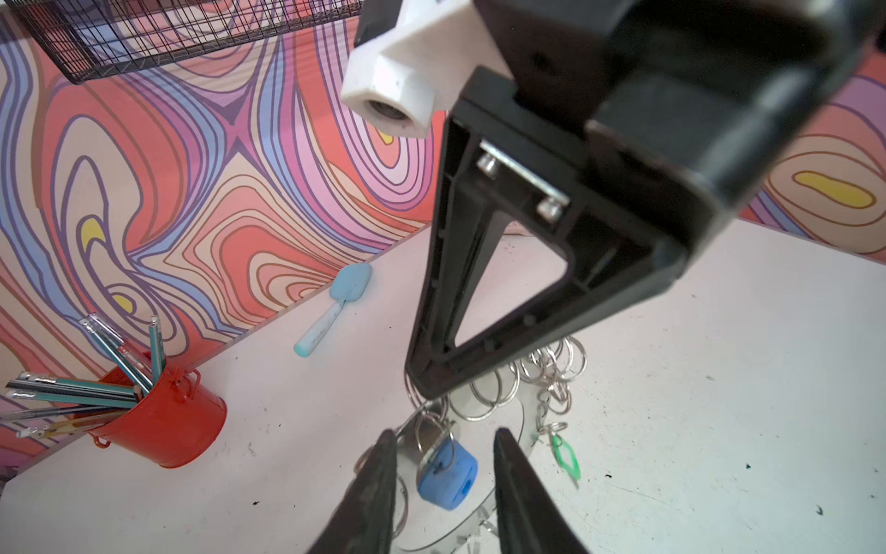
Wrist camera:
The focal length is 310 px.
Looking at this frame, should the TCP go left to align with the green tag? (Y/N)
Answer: N
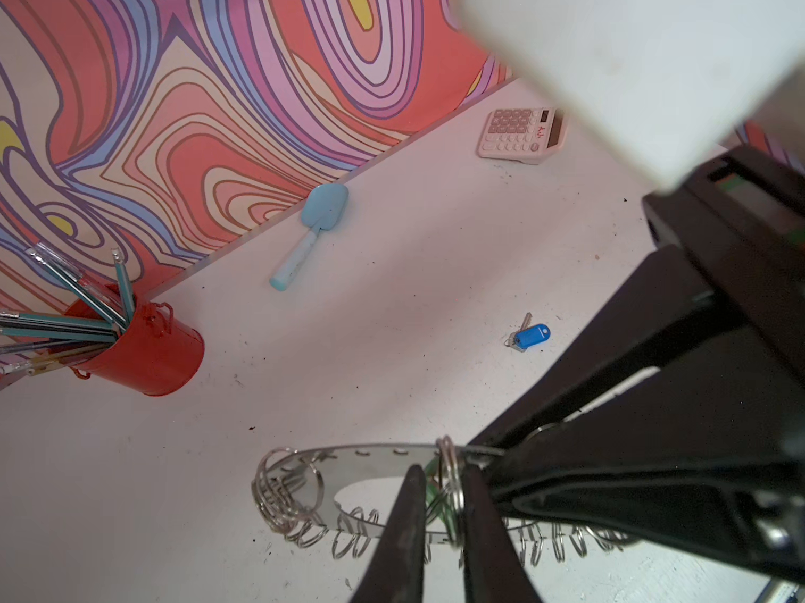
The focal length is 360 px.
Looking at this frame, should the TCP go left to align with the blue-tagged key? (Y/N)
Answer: N
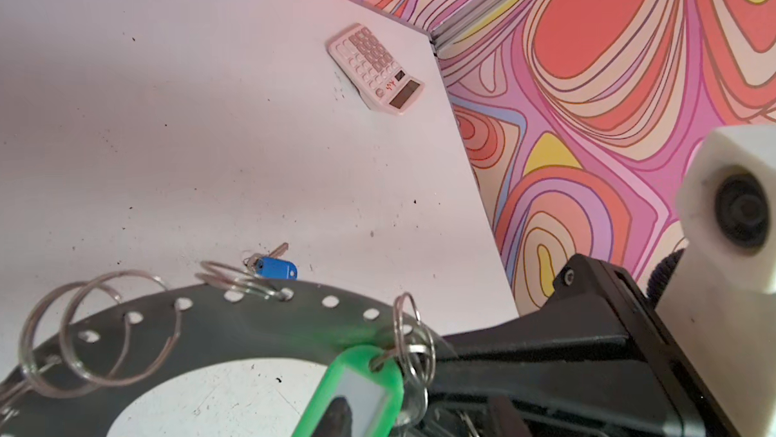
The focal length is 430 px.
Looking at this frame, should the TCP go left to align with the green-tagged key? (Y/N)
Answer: Y
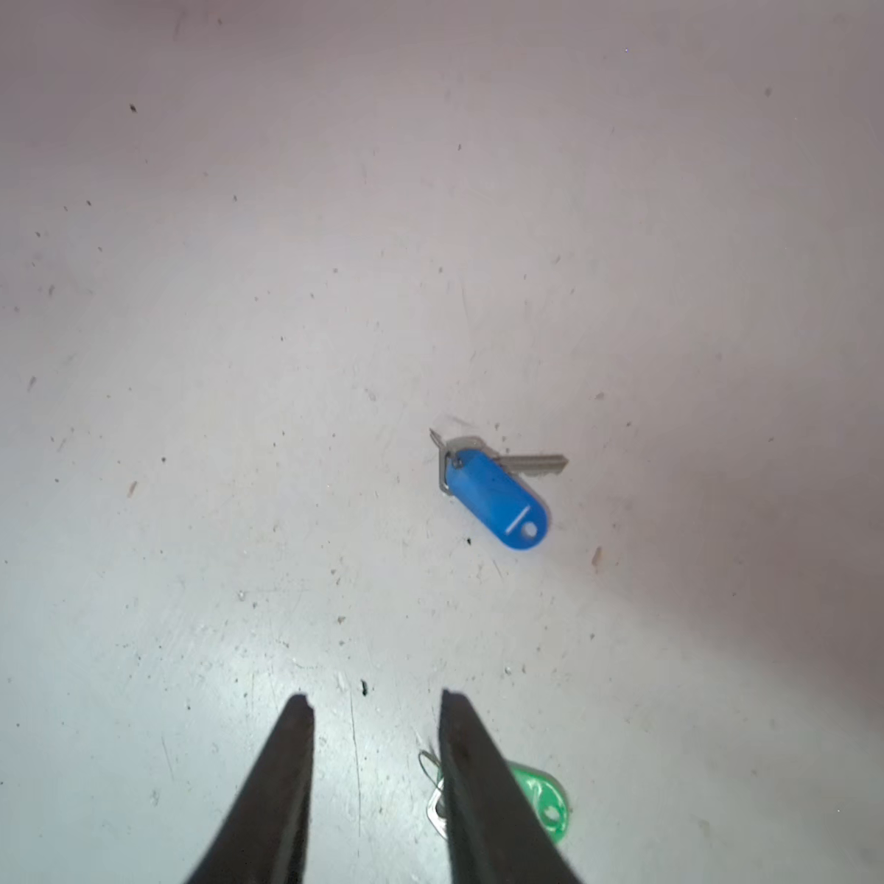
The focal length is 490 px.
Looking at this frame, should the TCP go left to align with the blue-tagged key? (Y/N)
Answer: N
